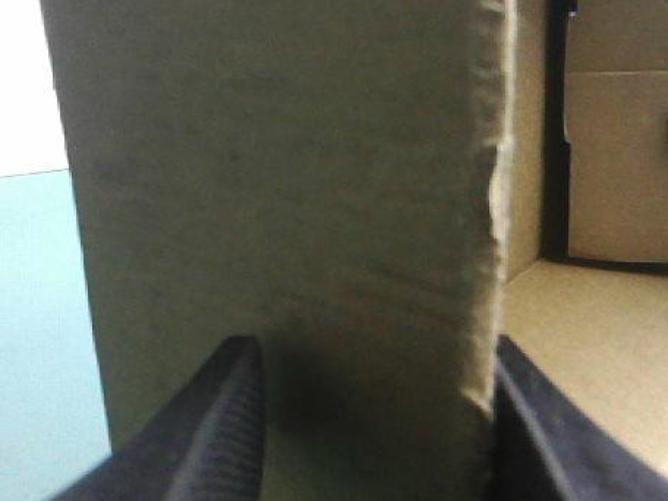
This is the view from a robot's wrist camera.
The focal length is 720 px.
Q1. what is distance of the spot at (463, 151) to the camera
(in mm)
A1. 87

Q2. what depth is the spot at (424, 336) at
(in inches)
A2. 4

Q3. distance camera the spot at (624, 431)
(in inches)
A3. 8

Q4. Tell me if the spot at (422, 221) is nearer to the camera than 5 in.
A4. Yes

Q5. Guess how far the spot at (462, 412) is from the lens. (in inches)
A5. 4

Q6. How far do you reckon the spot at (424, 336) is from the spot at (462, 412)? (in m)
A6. 0.01

